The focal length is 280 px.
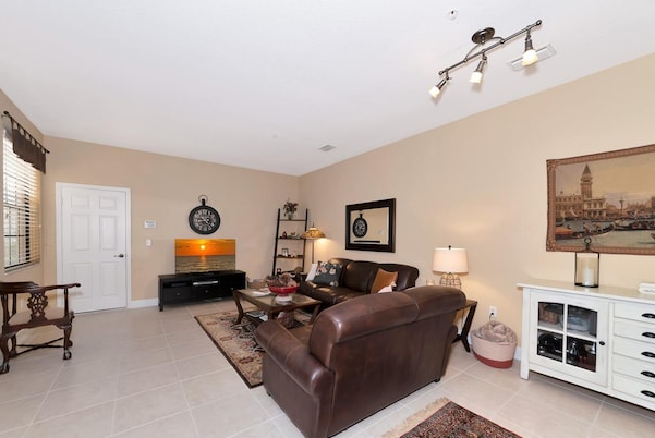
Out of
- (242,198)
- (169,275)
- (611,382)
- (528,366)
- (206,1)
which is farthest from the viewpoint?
(242,198)

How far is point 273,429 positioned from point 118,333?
9.31ft

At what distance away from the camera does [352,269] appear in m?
4.64

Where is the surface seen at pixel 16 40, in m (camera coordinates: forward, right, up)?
(2.03, -2.38, 1.36)

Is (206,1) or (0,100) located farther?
(0,100)

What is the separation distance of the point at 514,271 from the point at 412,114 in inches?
82.6

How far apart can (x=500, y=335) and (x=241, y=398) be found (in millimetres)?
2587

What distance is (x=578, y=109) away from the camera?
2.63m

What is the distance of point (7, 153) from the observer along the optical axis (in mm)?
2960

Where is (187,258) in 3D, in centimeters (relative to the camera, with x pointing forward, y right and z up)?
(517, -264, -75)

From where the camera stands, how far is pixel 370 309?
5.64 feet

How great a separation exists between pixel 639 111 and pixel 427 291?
2314 mm

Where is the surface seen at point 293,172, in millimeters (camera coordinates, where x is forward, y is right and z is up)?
(6428, -801, 1088)

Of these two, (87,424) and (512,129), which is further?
(512,129)

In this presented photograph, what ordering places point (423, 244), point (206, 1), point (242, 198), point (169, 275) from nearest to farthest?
1. point (206, 1)
2. point (423, 244)
3. point (169, 275)
4. point (242, 198)

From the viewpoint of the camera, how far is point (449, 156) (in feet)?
11.9

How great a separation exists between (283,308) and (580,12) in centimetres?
361

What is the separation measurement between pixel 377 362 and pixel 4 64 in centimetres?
393

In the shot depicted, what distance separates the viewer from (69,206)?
425 centimetres

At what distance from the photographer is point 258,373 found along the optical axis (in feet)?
8.64

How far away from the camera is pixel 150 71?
2.40m

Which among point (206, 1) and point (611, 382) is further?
point (611, 382)

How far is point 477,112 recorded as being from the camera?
3319mm
